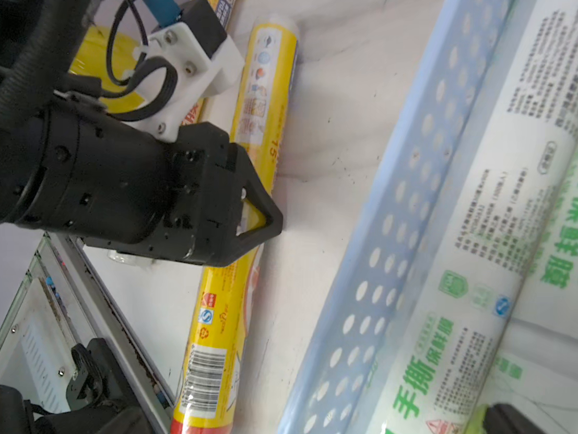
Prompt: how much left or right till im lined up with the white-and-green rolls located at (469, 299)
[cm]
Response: Maybe 6.5 cm right.

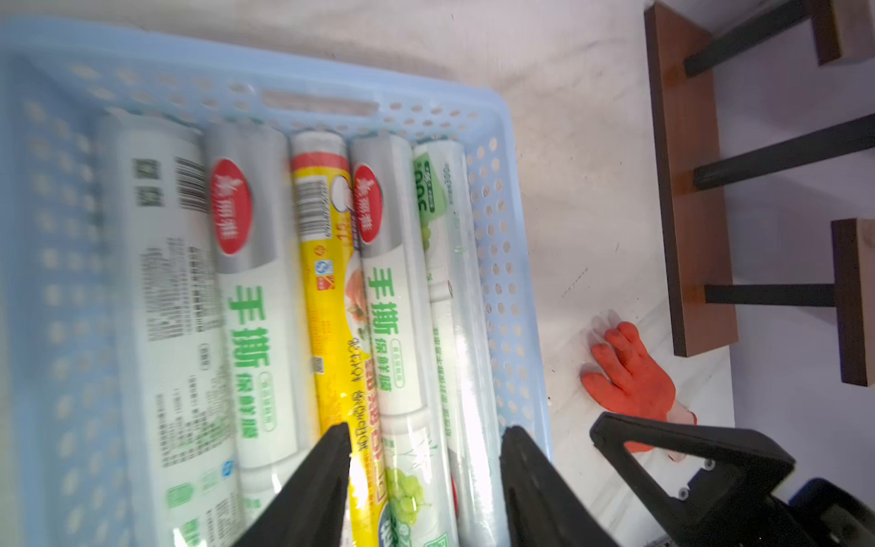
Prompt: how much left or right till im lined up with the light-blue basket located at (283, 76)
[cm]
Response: Maybe 7.5 cm left.

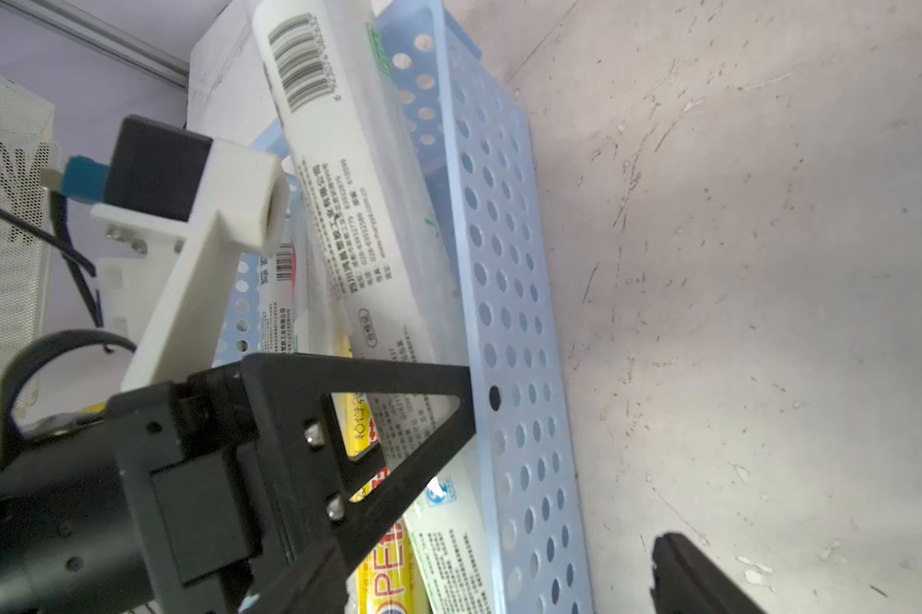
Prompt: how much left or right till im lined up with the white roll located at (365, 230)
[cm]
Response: Maybe 5.0 cm left.

